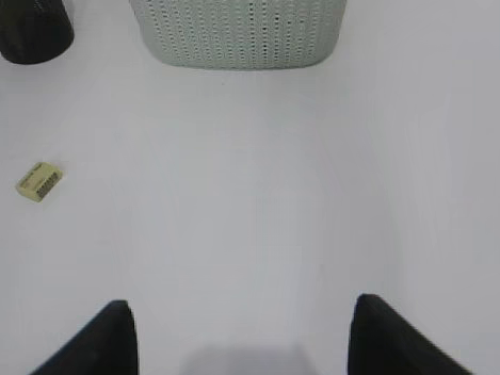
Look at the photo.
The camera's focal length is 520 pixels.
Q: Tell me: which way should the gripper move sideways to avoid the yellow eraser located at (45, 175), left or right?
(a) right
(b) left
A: a
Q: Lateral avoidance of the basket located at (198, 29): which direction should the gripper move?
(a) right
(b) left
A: a
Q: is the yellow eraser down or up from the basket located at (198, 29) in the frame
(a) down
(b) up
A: a
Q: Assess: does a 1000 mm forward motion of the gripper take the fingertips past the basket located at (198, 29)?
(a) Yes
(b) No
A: a
